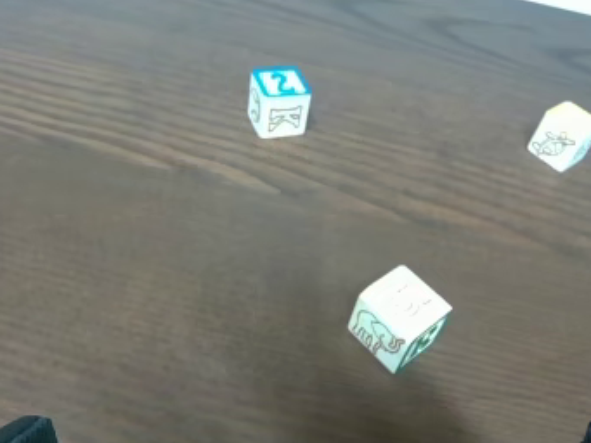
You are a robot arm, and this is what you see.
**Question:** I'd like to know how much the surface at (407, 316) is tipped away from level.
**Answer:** 3 degrees

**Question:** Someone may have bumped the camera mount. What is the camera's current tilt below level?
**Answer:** 46 degrees

